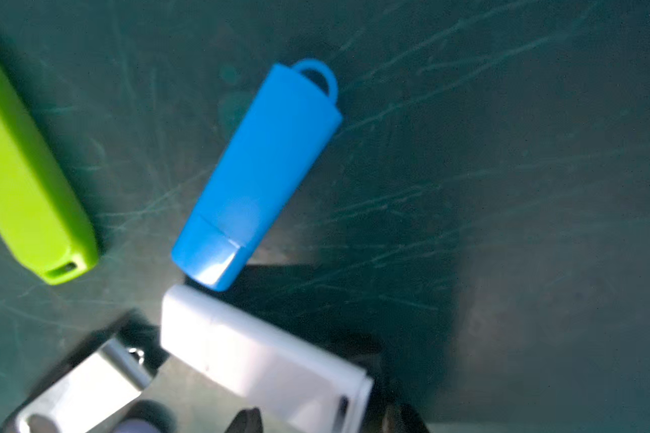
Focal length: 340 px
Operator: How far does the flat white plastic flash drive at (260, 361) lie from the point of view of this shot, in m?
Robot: 0.086 m.
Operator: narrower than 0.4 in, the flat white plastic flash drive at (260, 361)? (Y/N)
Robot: N
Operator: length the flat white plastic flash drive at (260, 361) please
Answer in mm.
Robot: That's around 58 mm.
